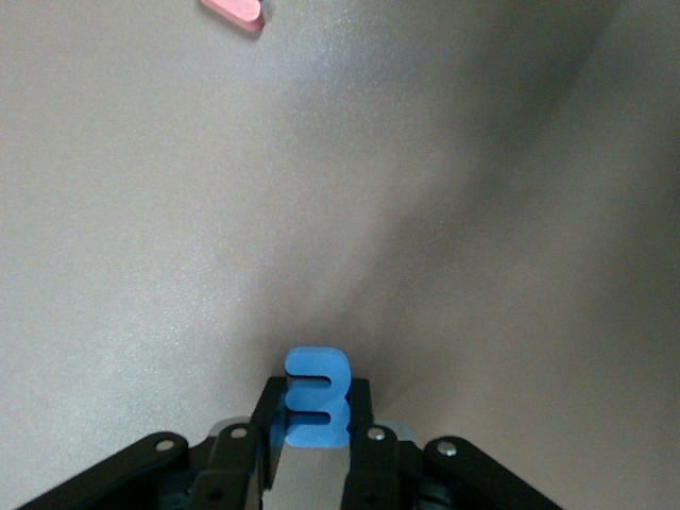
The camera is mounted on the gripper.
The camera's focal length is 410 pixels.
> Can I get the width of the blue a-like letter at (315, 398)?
2.2 centimetres
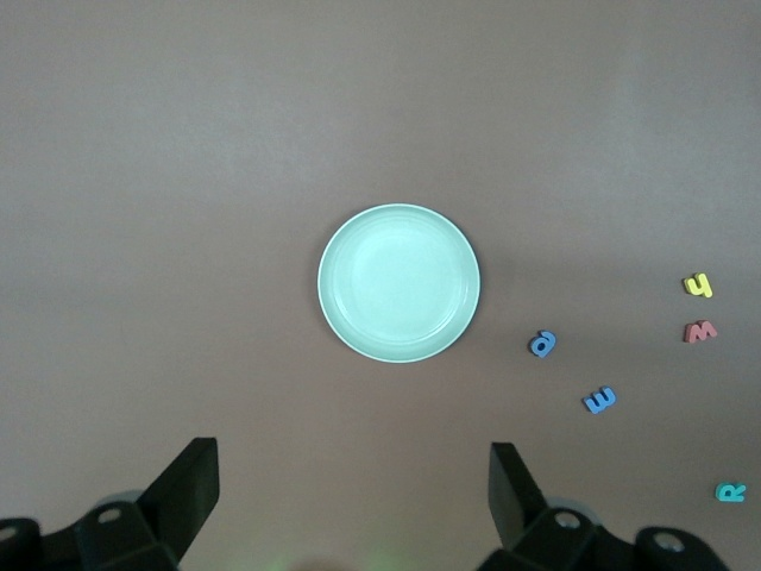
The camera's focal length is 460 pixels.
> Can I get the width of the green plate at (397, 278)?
19.9 centimetres
